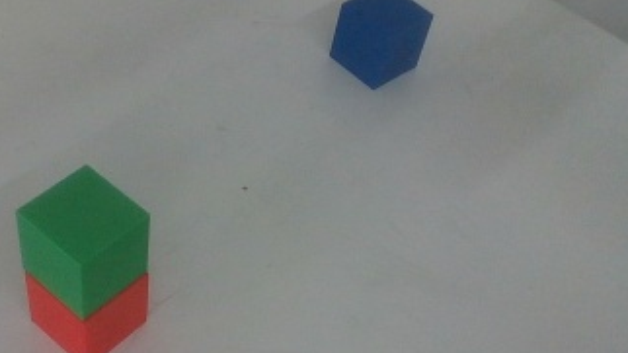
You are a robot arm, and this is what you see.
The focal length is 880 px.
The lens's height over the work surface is 46.0 centimetres.
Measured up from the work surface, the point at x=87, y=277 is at 9.1 centimetres.
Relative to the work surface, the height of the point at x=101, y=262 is 9.3 centimetres.
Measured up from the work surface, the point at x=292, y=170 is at 0.0 centimetres.
